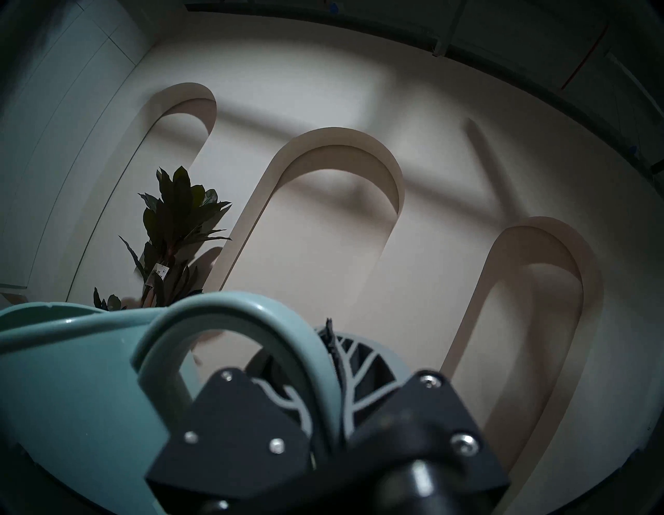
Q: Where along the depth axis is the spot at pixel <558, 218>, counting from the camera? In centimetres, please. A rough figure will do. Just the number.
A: 120
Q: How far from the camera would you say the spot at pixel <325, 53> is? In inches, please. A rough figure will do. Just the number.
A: 62
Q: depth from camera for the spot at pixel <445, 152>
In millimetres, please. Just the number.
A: 1343
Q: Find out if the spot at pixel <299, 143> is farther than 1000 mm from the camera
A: yes
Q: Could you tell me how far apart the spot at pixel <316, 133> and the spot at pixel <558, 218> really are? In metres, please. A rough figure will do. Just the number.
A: 1.47
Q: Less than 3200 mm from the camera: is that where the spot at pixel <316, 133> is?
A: yes
